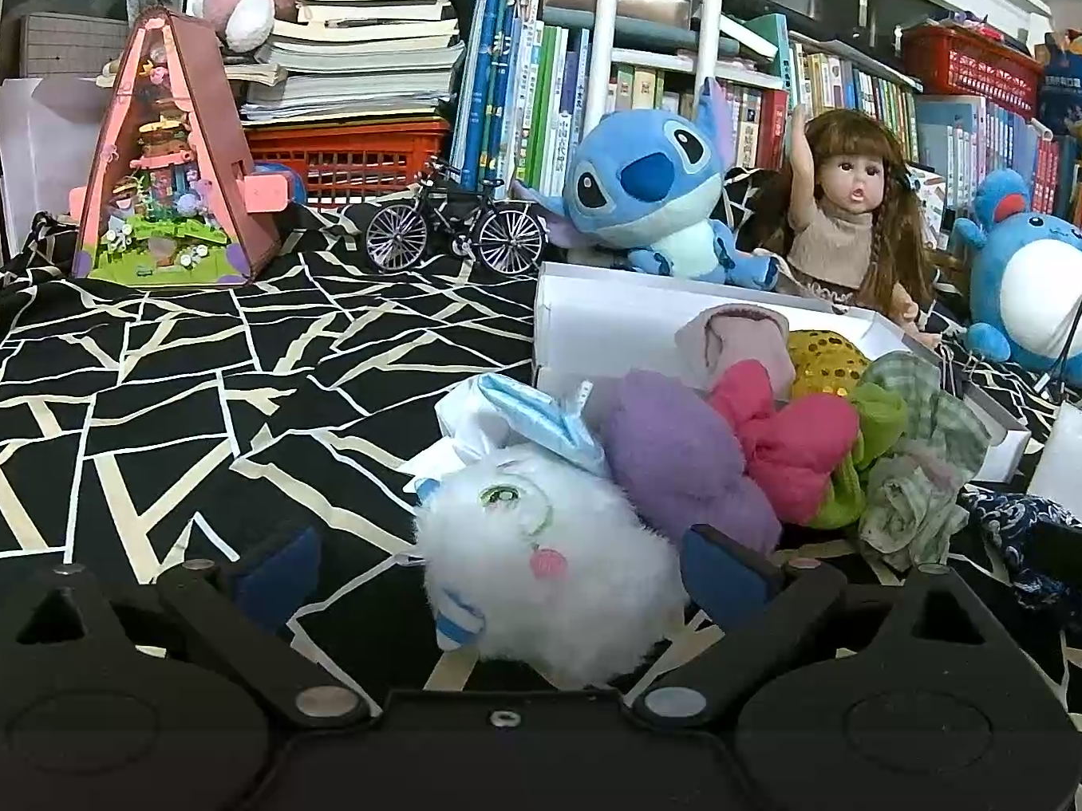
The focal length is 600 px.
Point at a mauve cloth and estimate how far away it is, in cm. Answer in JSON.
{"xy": [678, 463], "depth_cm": 16.7}
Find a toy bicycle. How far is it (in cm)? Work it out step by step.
Position in the image: (452, 219)
Opposite edges: (375, 213), (537, 218)
Size in pixels = sqrt((537 - 375)^2 + (218 - 213)^2) = 162 px
True size ≈ 15.7 cm
Depth = focal length * true size / size in pixels = 600 * 15.7 / 162 = 58.1 cm
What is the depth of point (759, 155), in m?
0.602
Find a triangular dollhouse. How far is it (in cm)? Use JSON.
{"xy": [173, 204], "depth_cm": 44.9}
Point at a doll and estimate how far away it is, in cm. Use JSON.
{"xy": [843, 208], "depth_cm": 50.3}
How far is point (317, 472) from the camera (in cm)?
23.1
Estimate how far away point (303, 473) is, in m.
0.230
